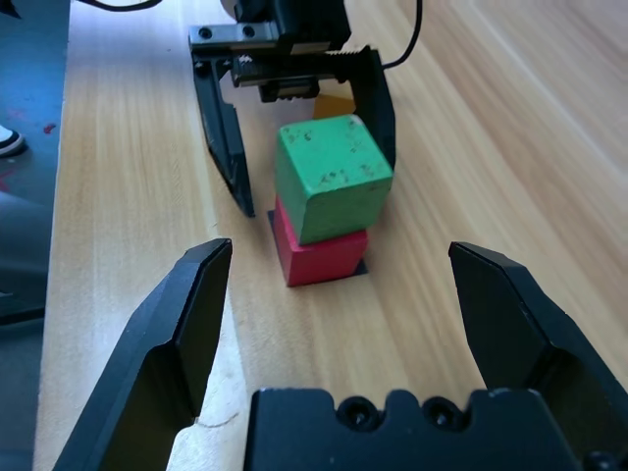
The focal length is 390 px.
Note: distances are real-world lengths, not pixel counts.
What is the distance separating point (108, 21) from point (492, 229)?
1.171 ft

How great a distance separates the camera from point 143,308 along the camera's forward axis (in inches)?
3.47

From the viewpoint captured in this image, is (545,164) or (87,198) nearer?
(87,198)

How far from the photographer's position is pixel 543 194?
0.920 feet

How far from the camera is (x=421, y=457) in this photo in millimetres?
52

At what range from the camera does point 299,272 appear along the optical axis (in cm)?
20.4

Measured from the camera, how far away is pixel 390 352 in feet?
0.667

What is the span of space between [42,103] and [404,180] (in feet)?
4.993

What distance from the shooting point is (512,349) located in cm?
9.1

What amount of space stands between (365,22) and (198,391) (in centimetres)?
38.5

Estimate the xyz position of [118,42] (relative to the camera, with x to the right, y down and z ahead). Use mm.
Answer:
(-159, -161, 319)

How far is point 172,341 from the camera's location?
0.260 feet

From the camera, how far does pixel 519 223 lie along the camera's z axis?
0.263 metres

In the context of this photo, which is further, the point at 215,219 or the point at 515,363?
the point at 215,219

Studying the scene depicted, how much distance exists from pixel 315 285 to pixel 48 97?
5.105 ft

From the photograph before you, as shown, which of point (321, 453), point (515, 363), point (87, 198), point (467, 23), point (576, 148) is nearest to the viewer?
point (321, 453)

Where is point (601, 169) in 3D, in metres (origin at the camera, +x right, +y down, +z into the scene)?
(0.232, -0.052, 0.303)

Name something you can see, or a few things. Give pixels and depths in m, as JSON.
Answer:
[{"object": "red block", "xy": [319, 253], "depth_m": 0.192}, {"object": "yellow block", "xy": [335, 104], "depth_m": 0.258}, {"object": "green block", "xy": [335, 178], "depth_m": 0.161}]
